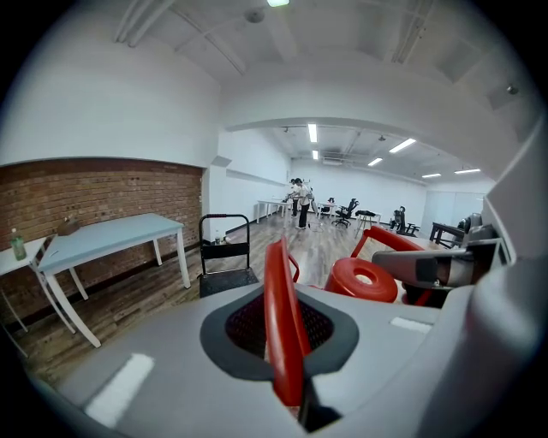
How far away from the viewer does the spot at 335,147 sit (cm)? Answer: 489.3 cm
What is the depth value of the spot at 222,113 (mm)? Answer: 1737 mm
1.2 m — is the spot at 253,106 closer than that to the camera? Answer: no
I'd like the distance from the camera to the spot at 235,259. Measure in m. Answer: 1.876 m
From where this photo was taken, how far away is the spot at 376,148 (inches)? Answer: 154.1 in
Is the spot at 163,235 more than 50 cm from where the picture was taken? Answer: yes
